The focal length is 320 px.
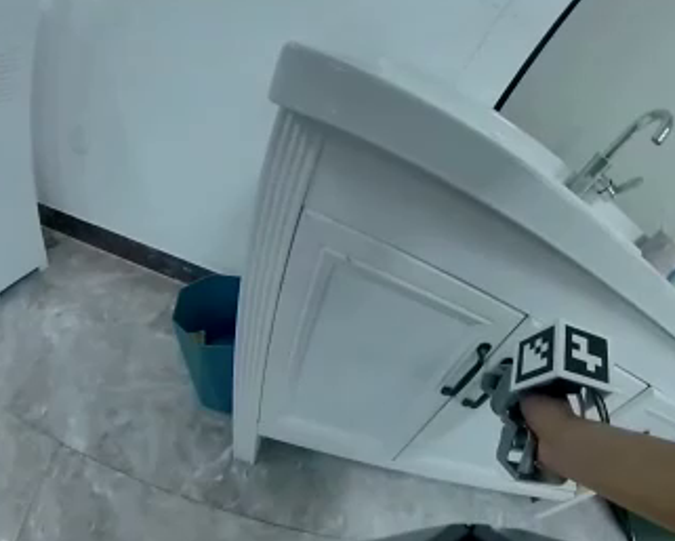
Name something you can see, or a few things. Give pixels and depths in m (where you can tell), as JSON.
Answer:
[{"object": "white cabinet", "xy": [352, 344], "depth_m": 0.444}, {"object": "blue bin", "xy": [205, 337]}]

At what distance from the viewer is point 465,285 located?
1.146 ft

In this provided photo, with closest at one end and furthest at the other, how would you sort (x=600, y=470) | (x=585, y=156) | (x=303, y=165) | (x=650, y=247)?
(x=600, y=470) → (x=303, y=165) → (x=650, y=247) → (x=585, y=156)

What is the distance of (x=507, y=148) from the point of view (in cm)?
24.4

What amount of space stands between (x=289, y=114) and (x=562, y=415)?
0.369 metres

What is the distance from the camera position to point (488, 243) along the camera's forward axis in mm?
314

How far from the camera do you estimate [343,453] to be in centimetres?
61.0

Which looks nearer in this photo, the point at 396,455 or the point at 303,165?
the point at 303,165

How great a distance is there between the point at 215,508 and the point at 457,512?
63.6cm

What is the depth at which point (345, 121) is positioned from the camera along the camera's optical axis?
0.874ft

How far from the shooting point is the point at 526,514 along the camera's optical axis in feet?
2.212

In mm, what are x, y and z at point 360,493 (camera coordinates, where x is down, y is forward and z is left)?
(553, 689, -21)

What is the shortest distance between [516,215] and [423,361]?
0.248 meters

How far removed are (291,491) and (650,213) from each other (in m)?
1.308

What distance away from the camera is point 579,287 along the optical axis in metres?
0.300

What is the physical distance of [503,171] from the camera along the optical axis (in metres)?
0.250

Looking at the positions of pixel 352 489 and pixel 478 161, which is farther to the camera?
pixel 352 489

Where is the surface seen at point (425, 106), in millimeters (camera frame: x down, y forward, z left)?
(-130, 245, -59)
